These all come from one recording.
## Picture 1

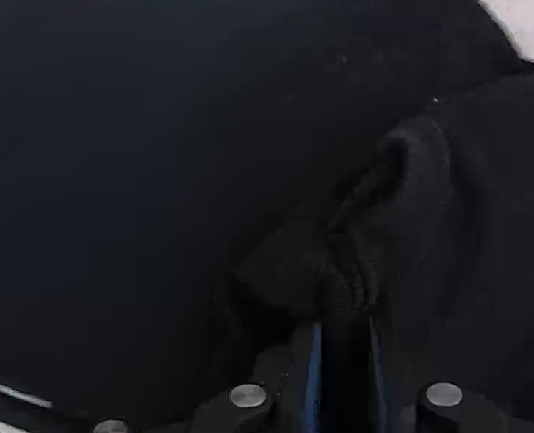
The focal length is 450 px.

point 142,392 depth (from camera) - 0.12 meters
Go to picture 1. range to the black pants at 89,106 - 0.14 meters
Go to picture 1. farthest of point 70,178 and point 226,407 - point 70,178
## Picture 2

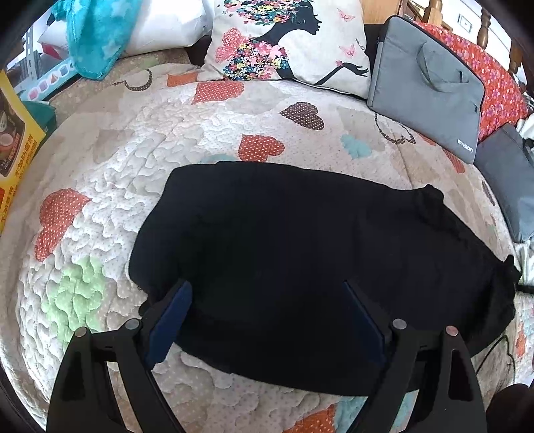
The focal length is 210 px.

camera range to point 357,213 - 0.17 meters
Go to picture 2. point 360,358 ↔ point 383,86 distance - 0.48 meters
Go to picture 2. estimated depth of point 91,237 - 0.14 meters
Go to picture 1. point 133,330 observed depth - 0.12 meters
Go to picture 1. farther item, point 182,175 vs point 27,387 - point 182,175
